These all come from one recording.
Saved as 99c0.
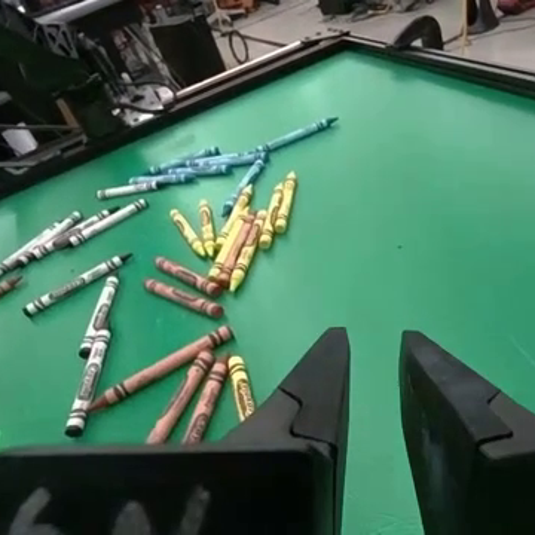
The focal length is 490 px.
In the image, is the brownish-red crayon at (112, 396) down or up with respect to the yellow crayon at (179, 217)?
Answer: down
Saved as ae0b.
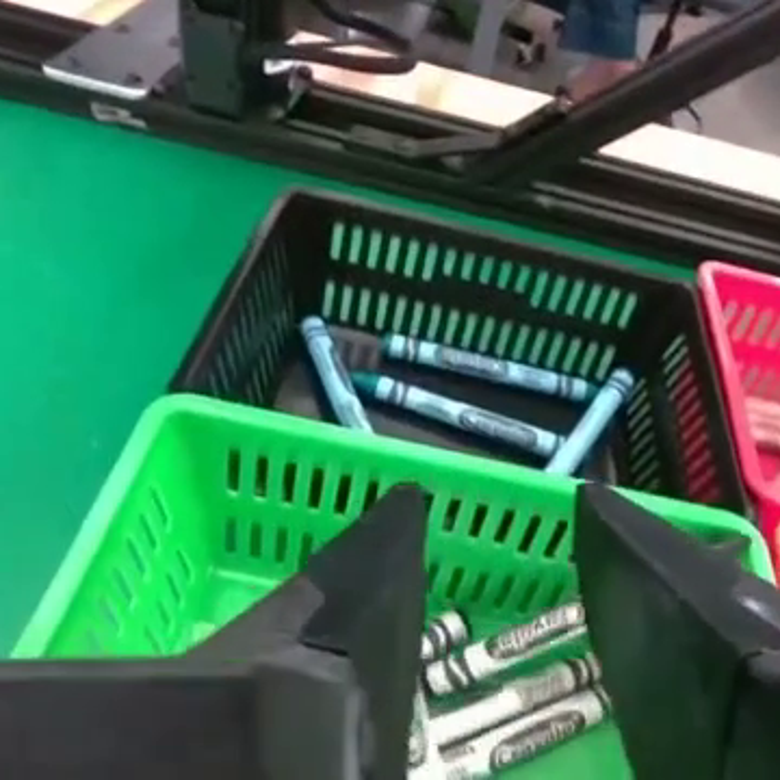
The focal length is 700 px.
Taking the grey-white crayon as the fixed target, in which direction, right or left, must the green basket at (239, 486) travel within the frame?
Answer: right
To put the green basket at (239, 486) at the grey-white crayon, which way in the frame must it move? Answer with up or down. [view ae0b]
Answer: down
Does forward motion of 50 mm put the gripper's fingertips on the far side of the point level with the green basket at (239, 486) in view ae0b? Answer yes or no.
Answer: no
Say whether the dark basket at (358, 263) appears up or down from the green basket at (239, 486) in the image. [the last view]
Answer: up
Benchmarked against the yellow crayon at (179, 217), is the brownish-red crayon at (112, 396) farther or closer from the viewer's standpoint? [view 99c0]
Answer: closer
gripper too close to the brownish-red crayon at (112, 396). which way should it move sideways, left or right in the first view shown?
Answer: right
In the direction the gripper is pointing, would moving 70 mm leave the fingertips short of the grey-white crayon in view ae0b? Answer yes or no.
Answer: no
